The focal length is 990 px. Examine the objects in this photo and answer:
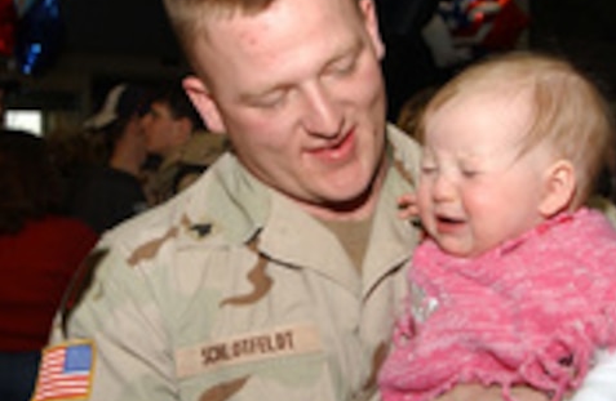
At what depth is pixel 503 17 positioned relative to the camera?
31.6 ft

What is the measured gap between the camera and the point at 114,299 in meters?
1.51

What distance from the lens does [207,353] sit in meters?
1.51

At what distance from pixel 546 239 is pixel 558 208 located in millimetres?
92

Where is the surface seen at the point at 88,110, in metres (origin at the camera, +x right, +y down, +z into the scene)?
(-2.06, -0.85, 9.25)

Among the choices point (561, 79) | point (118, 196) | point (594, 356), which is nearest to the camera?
point (594, 356)

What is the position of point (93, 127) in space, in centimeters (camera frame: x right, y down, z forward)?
(-109, -37, 501)

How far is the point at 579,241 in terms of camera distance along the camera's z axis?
1524 mm

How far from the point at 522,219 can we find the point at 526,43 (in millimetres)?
6421

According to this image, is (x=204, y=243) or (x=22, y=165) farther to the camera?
(x=22, y=165)

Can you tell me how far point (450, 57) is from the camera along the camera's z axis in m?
9.90

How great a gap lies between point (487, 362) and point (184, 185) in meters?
2.27

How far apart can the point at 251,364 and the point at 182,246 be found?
0.22 m

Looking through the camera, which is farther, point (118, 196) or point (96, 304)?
point (118, 196)

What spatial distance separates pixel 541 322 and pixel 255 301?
1.46 ft

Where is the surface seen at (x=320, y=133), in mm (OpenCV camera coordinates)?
(20, -105, 1544)

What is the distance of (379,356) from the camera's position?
1.60 metres

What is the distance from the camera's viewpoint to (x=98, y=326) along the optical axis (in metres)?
1.50

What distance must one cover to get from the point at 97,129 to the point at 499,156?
3.67 meters

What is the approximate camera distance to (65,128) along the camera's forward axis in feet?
16.9

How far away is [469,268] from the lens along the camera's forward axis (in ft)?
5.13

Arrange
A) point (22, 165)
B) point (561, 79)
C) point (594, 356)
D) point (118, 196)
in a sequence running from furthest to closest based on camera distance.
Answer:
1. point (118, 196)
2. point (22, 165)
3. point (561, 79)
4. point (594, 356)

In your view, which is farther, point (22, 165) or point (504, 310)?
point (22, 165)
